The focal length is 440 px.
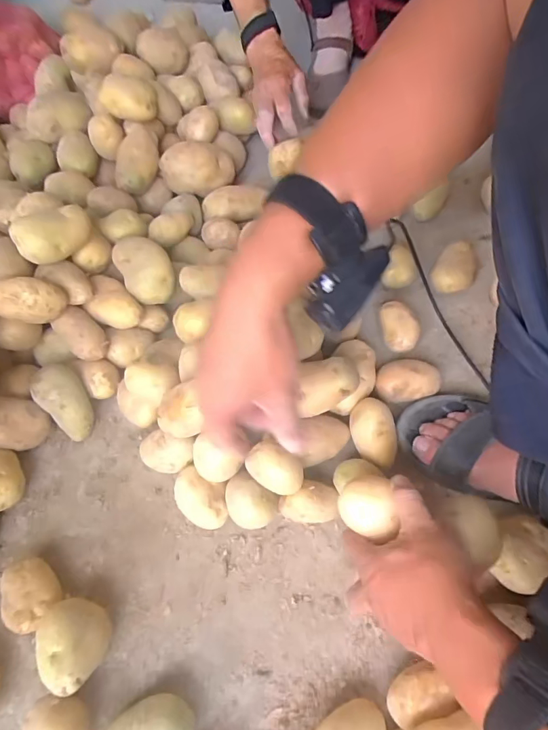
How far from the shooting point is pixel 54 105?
70.9 cm

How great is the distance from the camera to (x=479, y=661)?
23.7 centimetres

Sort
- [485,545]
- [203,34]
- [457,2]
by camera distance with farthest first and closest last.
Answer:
1. [203,34]
2. [485,545]
3. [457,2]

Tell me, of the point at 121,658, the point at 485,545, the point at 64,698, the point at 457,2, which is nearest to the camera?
the point at 457,2

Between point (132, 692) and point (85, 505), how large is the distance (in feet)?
0.636

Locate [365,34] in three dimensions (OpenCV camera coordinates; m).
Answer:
(0.181, -0.653, 0.889)

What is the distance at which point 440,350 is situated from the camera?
57.0 centimetres

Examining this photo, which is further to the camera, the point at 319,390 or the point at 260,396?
the point at 319,390

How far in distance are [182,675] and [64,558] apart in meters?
0.175

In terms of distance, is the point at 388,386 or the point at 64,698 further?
the point at 388,386

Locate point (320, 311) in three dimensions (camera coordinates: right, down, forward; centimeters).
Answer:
(3.3, -3.8, 31.3)

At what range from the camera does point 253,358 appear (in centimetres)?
28.8

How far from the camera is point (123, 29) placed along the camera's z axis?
0.789 meters

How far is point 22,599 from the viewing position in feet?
1.363

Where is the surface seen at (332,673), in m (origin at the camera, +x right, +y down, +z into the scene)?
(0.055, 0.287, 0.396)

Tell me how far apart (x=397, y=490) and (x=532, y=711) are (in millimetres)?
164

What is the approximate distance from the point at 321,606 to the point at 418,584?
0.566 feet

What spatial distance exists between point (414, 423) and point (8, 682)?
484mm

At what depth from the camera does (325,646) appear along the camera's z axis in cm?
40.7

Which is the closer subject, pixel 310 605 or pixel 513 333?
pixel 513 333

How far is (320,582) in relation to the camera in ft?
1.444

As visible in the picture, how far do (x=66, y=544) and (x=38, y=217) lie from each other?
14.70 inches

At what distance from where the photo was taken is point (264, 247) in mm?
270
